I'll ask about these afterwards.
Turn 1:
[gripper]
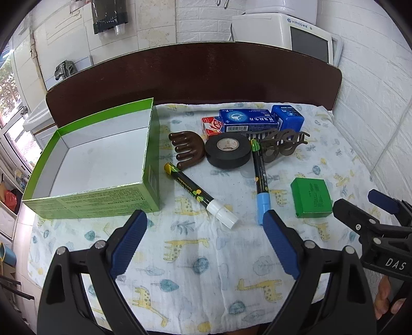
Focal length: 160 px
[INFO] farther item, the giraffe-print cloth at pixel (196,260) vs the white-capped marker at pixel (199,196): white-capped marker
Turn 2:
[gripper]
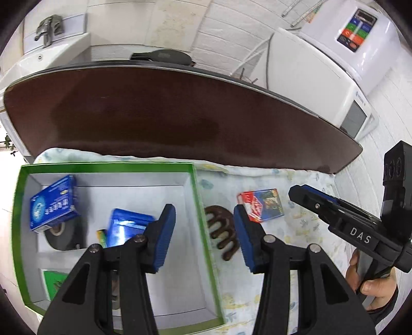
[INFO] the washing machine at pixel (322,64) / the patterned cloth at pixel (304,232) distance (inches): 16
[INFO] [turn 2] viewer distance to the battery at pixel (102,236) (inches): 6
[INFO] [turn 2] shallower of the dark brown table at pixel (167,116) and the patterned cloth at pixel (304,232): dark brown table
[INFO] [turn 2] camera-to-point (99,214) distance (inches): 8
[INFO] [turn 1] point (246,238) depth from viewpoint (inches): 7
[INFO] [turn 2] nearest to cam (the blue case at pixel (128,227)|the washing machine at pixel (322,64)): blue case
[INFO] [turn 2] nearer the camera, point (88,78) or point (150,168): point (88,78)
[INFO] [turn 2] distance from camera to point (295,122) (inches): 8
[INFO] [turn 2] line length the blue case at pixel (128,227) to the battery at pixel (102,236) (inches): 2
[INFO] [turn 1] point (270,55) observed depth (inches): 10
